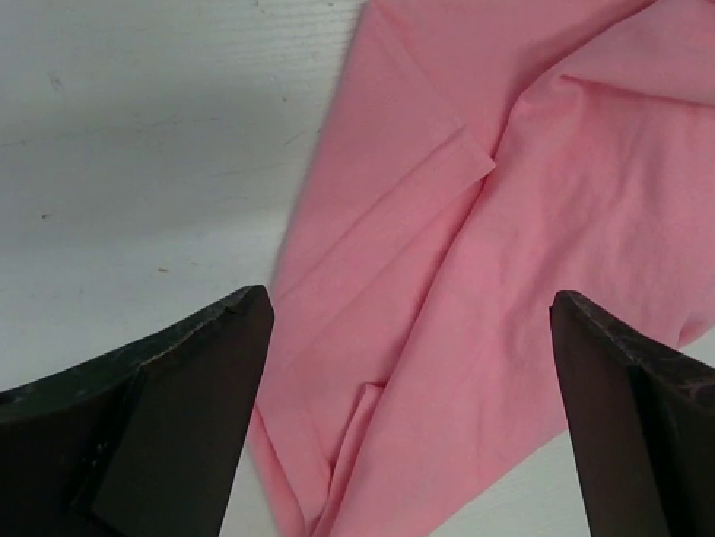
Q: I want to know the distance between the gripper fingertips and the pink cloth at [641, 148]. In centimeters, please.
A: 17.9 centimeters
